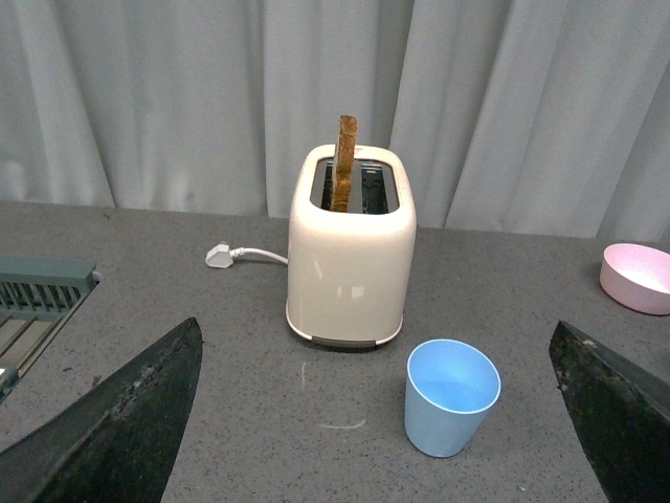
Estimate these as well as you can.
Prompt: Is the cup small enough across to fit a 0.16 m opening? (Y/N)
Response: Y

Prompt: depth of the cup
(in meters) No need to be exact.
Response: approx. 0.40 m

Prompt: Quick check: how far is the pink bowl near column 650, row 267 from the cup near column 452, row 377? (in meters) No need to be exact.
Response: approx. 0.43 m

